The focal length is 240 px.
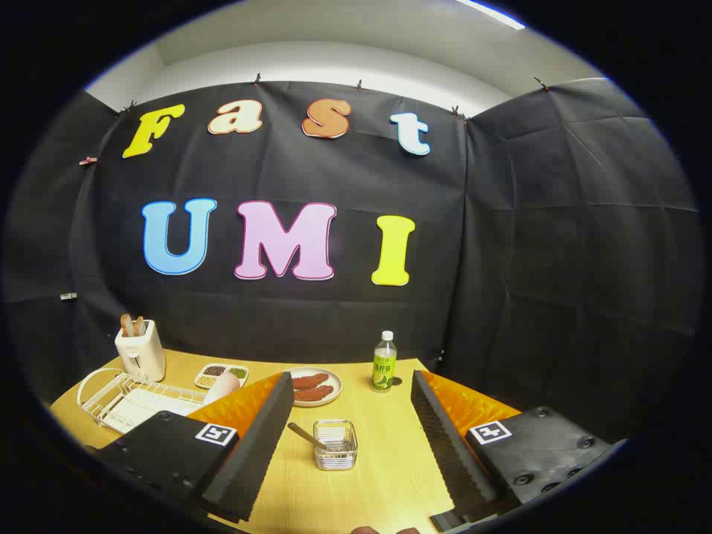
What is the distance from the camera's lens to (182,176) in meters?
0.657

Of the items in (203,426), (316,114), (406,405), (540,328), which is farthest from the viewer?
(316,114)

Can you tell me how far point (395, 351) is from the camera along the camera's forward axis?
584mm

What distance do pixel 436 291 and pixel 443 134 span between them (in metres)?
0.843

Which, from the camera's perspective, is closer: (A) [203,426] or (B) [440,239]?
(A) [203,426]

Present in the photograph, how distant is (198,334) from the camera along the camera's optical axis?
70.0cm

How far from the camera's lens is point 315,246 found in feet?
2.658

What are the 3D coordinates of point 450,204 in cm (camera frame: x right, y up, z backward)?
(40.7, 31.4, -96.3)

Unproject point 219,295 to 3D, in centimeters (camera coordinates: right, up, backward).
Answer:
(-45.9, -10.6, -72.3)

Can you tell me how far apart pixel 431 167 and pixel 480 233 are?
1.269 feet

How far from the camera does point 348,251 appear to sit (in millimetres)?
845

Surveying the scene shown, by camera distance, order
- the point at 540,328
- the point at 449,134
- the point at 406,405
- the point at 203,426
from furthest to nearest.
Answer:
1. the point at 449,134
2. the point at 540,328
3. the point at 406,405
4. the point at 203,426

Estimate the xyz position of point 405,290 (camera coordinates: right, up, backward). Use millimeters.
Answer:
(191, -103, -920)

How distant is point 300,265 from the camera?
798 millimetres

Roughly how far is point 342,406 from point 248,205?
2.461 feet

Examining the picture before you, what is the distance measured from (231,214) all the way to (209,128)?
0.455 metres

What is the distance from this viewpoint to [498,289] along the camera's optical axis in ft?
2.706

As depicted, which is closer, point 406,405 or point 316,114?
point 406,405

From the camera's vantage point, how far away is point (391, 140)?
87.0 centimetres

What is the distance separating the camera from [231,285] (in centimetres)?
73.4

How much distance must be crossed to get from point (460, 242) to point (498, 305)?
1.167 feet

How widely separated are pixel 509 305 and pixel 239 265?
97.7 cm

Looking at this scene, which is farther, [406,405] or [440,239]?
[440,239]
